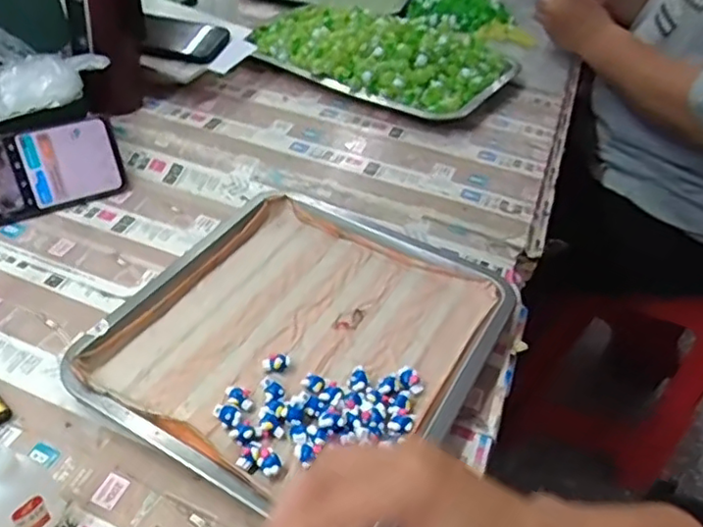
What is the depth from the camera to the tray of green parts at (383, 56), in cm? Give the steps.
Edges: (261, 25), (497, 90)
Physical span across the line of sight ≈ 32.0 cm
Span in pixels = √((497 − 261)² + (90 − 25)²) = 245 px
Focal length ≈ 620 px
Distance from the camera = focal length × physical span ÷ span in pixels = 620 × 32.0 ÷ 245 = 81.0 cm
